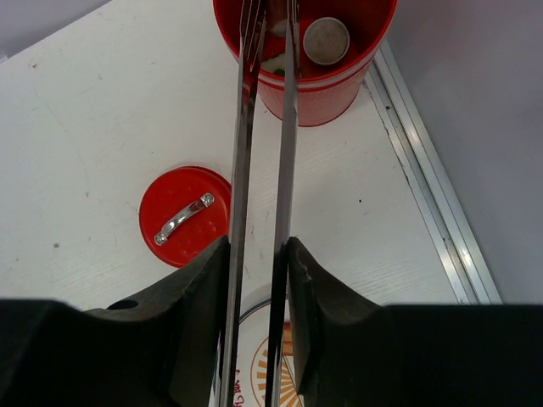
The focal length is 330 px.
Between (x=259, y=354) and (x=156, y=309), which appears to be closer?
(x=156, y=309)

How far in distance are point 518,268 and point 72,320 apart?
0.359m

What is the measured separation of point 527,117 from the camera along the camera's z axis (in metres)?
0.222

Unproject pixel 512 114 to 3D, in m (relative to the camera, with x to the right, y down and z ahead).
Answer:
(0.169, -0.066, 0.232)

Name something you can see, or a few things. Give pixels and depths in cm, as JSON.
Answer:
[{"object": "edge rail", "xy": [424, 196], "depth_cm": 33.5}]

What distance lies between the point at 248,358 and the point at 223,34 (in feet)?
1.015

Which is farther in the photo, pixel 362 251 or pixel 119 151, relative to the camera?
pixel 119 151

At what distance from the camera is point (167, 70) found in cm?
35.7

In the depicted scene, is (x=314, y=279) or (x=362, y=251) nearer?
(x=314, y=279)

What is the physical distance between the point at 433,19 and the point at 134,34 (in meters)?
0.298

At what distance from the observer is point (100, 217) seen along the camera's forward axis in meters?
0.378

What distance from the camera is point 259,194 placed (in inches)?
13.88

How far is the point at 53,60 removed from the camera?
0.373 meters

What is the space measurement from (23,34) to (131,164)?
187 mm

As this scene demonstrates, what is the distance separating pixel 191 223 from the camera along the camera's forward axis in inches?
13.28

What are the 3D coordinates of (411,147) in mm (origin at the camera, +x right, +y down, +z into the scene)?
(142, -62, 336)

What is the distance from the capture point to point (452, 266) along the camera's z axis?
1.100 ft

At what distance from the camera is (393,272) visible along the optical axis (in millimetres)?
340
